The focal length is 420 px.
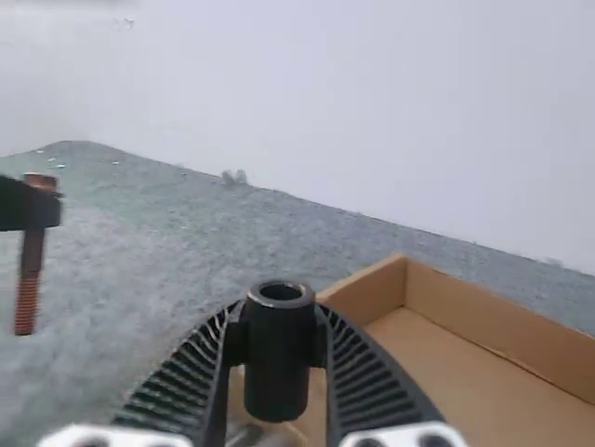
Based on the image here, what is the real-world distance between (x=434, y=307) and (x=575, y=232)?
0.584ft

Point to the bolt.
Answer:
(30, 280)

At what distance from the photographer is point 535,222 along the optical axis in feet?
1.262

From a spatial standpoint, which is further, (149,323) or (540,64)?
(540,64)

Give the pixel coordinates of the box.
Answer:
(521,326)

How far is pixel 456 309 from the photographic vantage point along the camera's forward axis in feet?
0.914

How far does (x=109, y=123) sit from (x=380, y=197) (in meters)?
0.441

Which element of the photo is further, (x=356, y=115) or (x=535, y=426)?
(x=356, y=115)

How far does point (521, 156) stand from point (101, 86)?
0.569 metres

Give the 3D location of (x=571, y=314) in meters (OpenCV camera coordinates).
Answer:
(0.196, 0.067, 0.312)

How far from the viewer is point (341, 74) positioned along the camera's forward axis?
434 millimetres

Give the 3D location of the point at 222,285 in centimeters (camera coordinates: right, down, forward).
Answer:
(-6.4, 4.7, 32.2)

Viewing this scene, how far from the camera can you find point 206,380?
9.0 cm

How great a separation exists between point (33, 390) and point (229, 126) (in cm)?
37.5

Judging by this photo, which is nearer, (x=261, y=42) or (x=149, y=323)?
(x=149, y=323)

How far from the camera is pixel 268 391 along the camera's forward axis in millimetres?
119

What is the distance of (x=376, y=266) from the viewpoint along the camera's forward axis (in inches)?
11.00

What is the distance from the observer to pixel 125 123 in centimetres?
62.1

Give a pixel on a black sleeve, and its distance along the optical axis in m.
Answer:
(277, 354), 0.115 m

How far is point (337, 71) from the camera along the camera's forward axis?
436 millimetres
